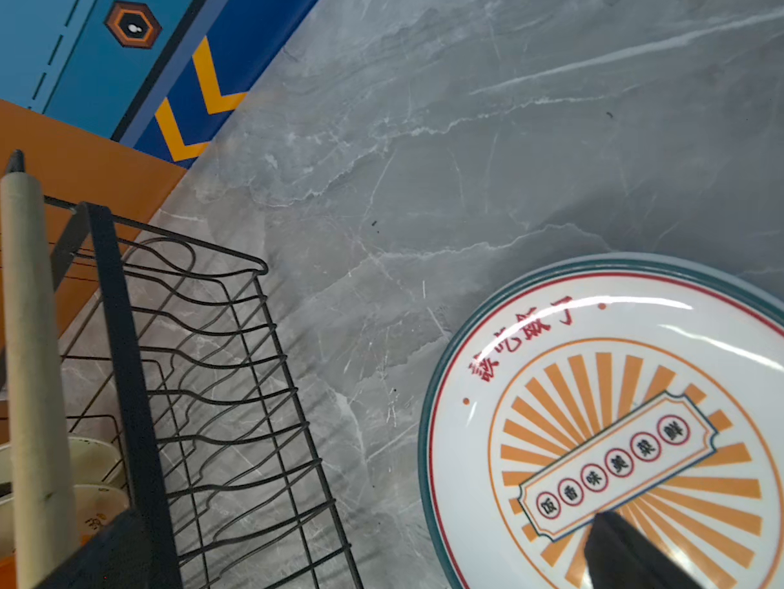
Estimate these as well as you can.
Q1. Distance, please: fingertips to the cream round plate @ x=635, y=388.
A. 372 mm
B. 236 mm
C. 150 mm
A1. C

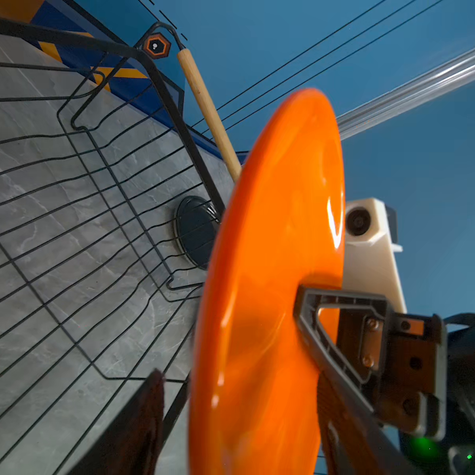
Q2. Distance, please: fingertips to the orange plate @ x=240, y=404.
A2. 5 mm

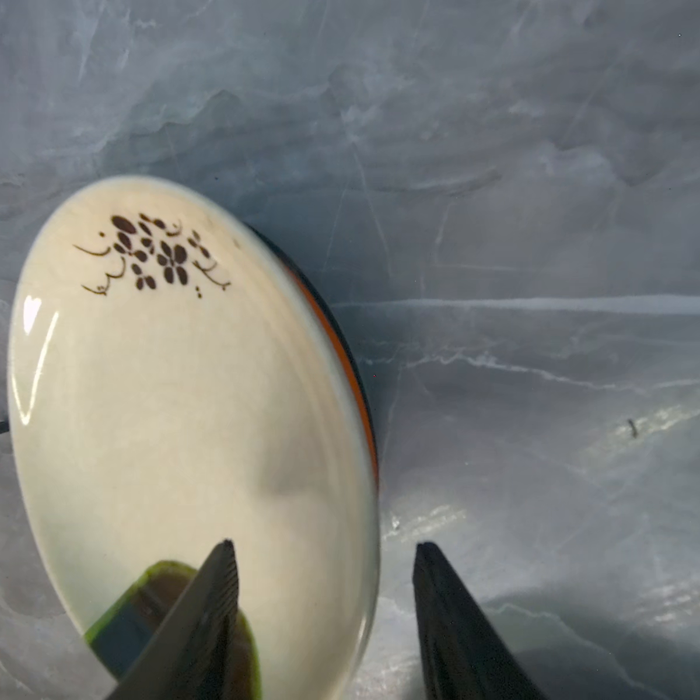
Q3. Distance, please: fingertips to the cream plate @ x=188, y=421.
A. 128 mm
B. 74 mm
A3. B

